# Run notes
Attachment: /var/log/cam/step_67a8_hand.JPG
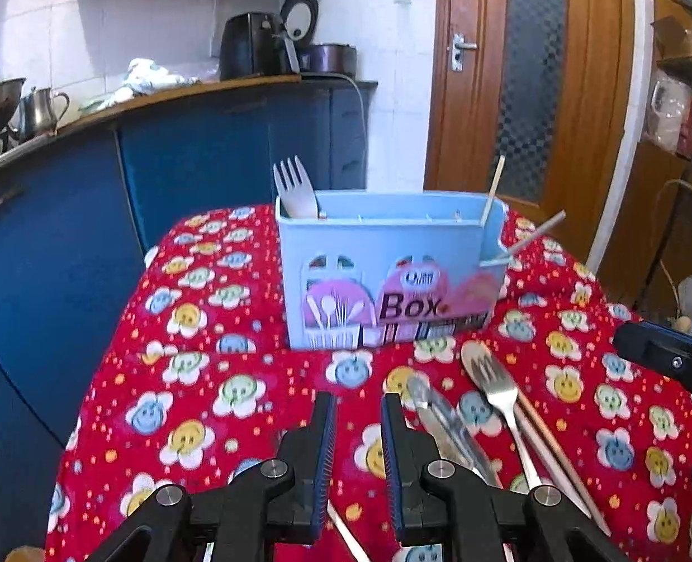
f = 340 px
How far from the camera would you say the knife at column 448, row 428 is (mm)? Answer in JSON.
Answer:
{"answer_mm": 204}
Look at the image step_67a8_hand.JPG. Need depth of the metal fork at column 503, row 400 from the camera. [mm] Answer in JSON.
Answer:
{"answer_mm": 213}
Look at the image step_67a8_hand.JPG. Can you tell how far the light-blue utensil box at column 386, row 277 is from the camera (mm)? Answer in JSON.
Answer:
{"answer_mm": 246}
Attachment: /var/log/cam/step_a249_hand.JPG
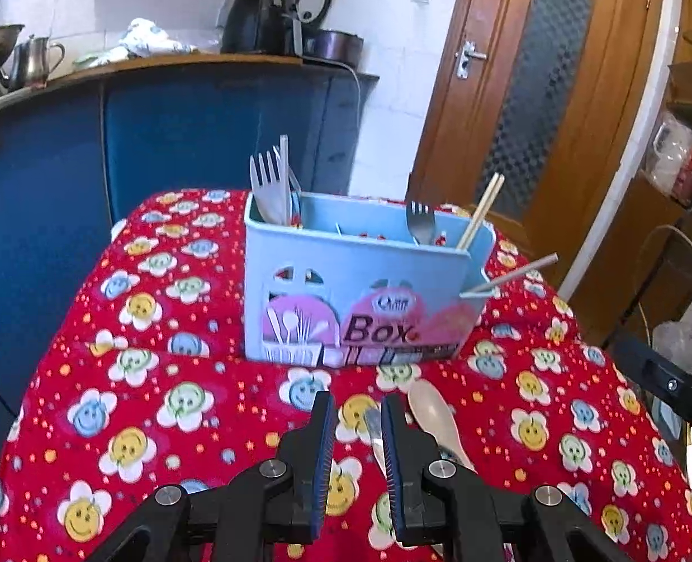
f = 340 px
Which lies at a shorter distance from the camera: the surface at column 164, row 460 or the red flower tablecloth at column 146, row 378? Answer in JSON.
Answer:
{"answer": "surface at column 164, row 460"}
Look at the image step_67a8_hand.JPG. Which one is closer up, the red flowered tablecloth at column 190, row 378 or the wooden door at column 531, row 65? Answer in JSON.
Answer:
{"answer": "red flowered tablecloth"}
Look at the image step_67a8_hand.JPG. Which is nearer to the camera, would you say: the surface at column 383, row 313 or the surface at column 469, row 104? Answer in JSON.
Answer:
{"answer": "surface at column 383, row 313"}
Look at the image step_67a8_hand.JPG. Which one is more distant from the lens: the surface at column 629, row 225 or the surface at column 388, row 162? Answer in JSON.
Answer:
{"answer": "surface at column 388, row 162"}
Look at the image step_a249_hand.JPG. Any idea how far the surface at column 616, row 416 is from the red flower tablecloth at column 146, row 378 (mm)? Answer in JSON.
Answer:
{"answer_mm": 417}
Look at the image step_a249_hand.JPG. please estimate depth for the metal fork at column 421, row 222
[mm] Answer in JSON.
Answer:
{"answer_mm": 269}
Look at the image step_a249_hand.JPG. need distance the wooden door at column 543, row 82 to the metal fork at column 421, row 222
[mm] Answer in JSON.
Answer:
{"answer_mm": 1351}
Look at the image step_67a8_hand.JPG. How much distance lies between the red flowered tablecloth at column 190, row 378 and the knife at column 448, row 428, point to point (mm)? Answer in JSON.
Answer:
{"answer_mm": 195}
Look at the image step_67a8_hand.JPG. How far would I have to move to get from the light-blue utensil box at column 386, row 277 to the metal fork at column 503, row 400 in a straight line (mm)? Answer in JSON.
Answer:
{"answer_mm": 122}
